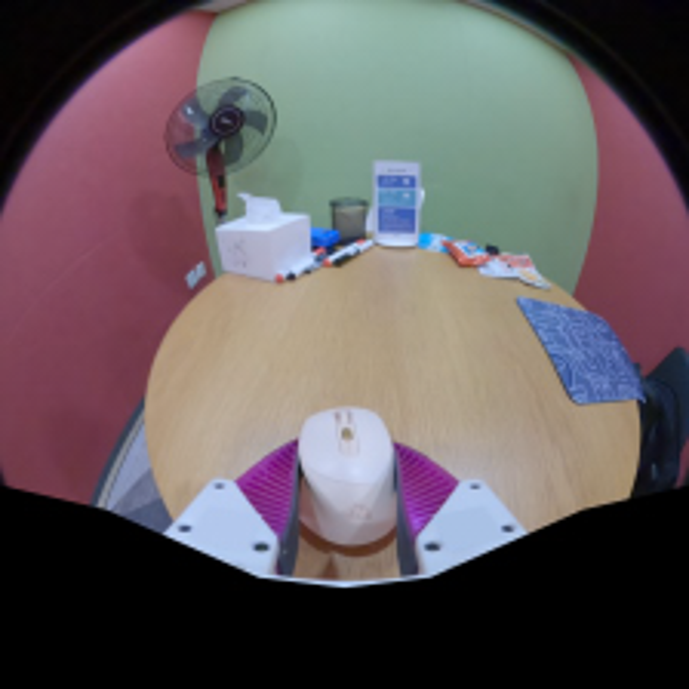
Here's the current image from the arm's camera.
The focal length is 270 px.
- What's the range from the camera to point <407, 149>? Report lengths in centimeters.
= 101
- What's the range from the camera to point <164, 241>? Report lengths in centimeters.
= 106
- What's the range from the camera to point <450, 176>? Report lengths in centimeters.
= 107
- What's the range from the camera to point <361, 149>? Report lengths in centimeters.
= 105
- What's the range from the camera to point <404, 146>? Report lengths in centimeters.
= 100
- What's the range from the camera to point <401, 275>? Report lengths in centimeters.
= 46
